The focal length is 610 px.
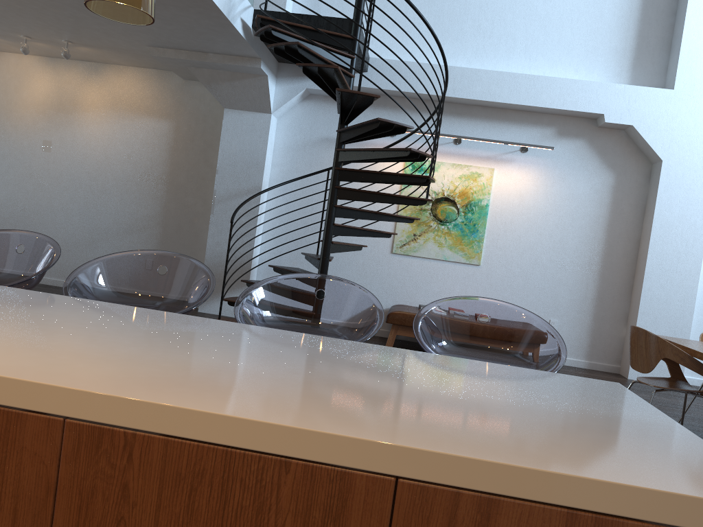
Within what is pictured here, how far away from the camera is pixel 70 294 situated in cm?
213

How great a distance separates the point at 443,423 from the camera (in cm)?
111

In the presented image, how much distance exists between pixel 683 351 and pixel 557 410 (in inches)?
127

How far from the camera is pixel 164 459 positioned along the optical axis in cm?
100

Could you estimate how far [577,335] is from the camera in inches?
291

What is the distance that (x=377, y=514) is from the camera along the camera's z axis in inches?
38.0

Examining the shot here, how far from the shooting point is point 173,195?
26.0ft

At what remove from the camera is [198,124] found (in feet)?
25.7

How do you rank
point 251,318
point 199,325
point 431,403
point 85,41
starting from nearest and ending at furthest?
point 431,403 → point 199,325 → point 251,318 → point 85,41

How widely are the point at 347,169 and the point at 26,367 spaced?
512 cm

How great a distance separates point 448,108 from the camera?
295 inches

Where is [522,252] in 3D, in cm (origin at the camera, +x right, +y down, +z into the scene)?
(209, -14, 744)

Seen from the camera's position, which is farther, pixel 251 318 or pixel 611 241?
pixel 611 241

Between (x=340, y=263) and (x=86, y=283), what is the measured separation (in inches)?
216

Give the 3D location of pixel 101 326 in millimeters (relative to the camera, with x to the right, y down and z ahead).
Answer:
(-636, 162, 1549)

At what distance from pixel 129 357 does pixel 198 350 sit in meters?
0.19

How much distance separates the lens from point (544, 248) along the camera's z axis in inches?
292

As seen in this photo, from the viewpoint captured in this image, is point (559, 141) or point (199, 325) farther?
point (559, 141)

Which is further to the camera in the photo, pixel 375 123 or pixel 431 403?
pixel 375 123

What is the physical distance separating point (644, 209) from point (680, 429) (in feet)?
21.8

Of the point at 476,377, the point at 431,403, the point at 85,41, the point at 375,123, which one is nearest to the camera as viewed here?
the point at 431,403

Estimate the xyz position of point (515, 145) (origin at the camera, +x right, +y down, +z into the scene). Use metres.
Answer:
(1.94, -1.40, 7.19)

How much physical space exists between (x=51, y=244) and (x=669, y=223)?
261 inches
